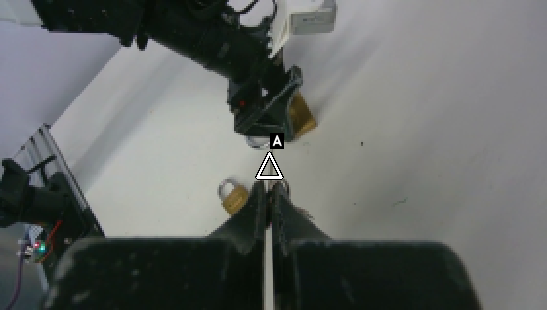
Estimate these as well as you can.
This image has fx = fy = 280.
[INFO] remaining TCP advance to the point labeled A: 6.0 in.
